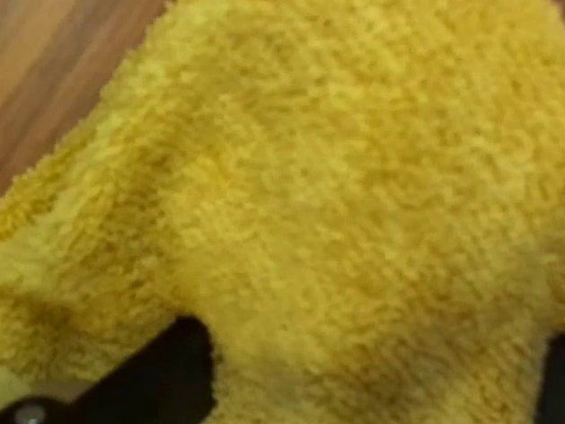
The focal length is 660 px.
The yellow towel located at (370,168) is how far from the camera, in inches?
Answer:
5.2
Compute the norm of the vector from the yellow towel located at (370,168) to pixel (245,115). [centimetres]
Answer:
2.7
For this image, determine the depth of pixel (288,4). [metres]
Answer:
0.125
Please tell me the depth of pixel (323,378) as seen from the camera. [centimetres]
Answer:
14.5
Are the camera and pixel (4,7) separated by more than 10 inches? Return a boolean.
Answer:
false
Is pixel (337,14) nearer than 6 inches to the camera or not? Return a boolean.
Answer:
true
